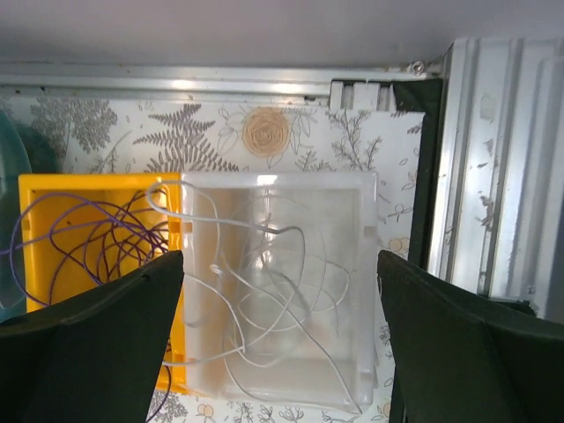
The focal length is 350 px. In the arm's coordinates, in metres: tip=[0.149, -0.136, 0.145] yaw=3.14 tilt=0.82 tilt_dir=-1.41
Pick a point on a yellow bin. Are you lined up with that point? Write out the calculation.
Yellow bin: at (44, 184)
Spot straight below the gripper: (310, 227)
Gap right in the image ≈ -0.174 m
Gap up in the image ≈ 0.035 m
Image right, in the arm's axes = (cos(yaw), sin(yaw)) = (cos(3.14), sin(3.14)) = (-1.000, 0.002)
Image up, in the arm's axes = (-sin(yaw), cos(yaw)) = (-0.002, -1.000)
Move = gap right * image right + gap up * image up = -0.174 * (-1.000, 0.002) + 0.035 * (-0.002, -1.000) = (0.174, -0.035) m
New position = tip + move = (0.149, -0.136) + (0.174, -0.035) = (0.323, -0.171) m
Distance to move = sqrt(0.174^2 + (-0.035)^2) = 0.177 m
Lined up (within 0.02 m)? 0.177 >= 0.02, so no
